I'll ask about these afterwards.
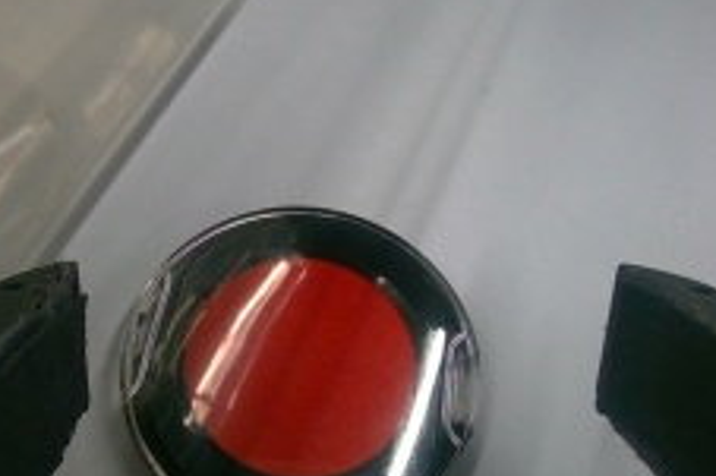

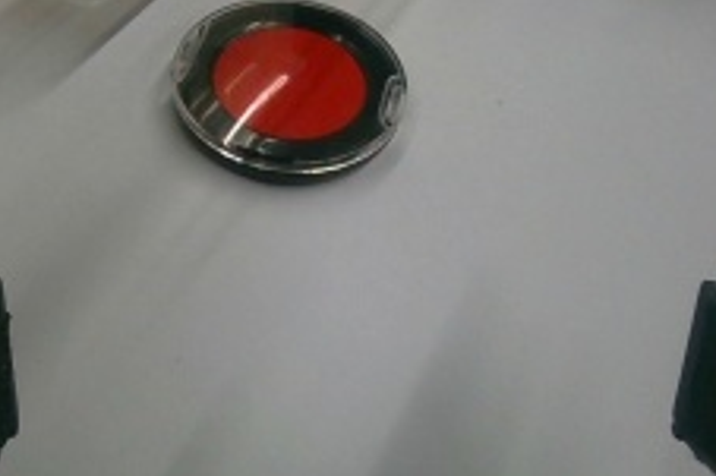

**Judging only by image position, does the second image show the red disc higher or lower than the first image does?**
higher

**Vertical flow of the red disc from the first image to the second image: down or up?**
up

